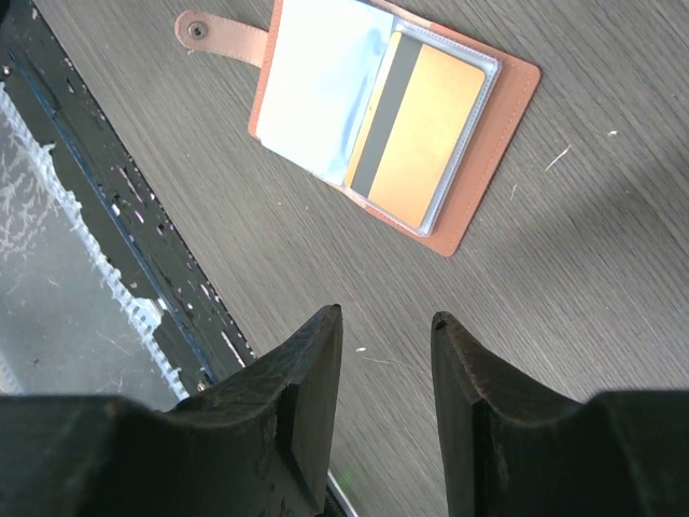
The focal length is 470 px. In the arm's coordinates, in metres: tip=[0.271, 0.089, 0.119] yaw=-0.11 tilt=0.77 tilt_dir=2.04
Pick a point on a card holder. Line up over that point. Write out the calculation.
Card holder: pixel (229, 38)
Where the gripper would land: (487, 251)
Gap right in the picture ≈ -0.162 m
Gap up in the picture ≈ 0.117 m
Picture right, in the arm's axes = (cos(yaw), sin(yaw)) = (cos(-0.11), sin(-0.11)) = (0.994, -0.110)
Picture up, in the arm's axes = (-sin(yaw), cos(yaw)) = (0.110, 0.994)
Move = gap right × picture right + gap up × picture up = -0.162 × (0.994, -0.110) + 0.117 × (0.110, 0.994) = (-0.148, 0.134) m
Target = tip + move = (0.271, 0.089) + (-0.148, 0.134) = (0.123, 0.223) m
Length of the move = √((-0.148)² + 0.134²) = 0.200 m
Already lined up (within 0.02 m)? 0.200 ≥ 0.02, so no
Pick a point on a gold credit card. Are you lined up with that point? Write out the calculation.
Gold credit card: pixel (429, 83)
Where the gripper would land: (487, 251)
Gap right in the picture ≈ -0.028 m
Gap up in the picture ≈ 0.082 m
Picture right, in the arm's axes = (cos(yaw), sin(yaw)) = (cos(-0.11), sin(-0.11)) = (0.994, -0.110)
Picture up, in the arm's axes = (-sin(yaw), cos(yaw)) = (0.110, 0.994)
Move = gap right × picture right + gap up × picture up = -0.028 × (0.994, -0.110) + 0.082 × (0.110, 0.994) = (-0.019, 0.085) m
Target = tip + move = (0.271, 0.089) + (-0.019, 0.085) = (0.252, 0.174) m
Length of the move = √((-0.019)² + 0.085²) = 0.087 m
Lined up (within 0.02 m)? 0.087 ≥ 0.02, so no
